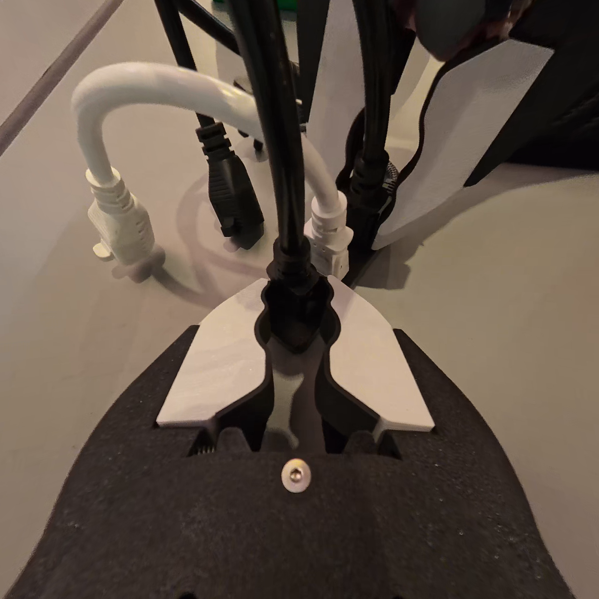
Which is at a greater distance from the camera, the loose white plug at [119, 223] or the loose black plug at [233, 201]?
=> I'd go with the loose black plug.
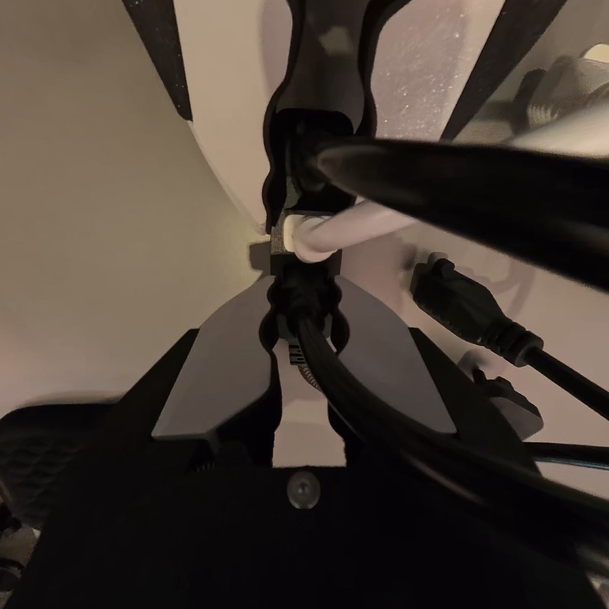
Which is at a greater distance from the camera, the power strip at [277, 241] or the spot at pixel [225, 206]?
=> I'd go with the spot at pixel [225, 206].
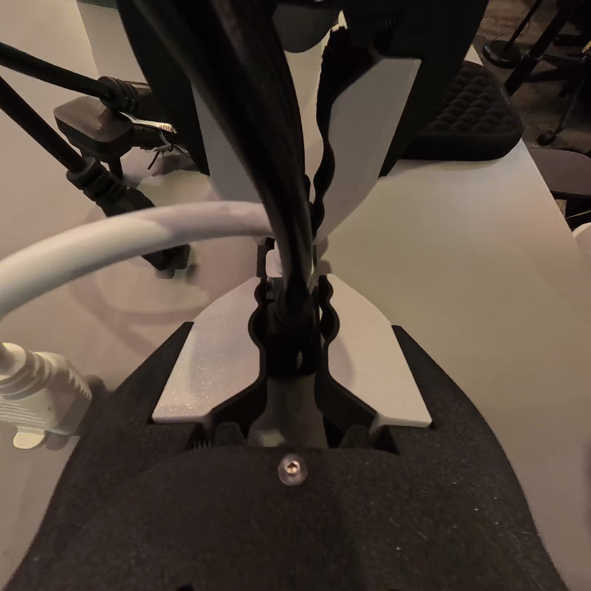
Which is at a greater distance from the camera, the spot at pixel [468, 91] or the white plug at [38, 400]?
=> I'd go with the spot at pixel [468, 91].
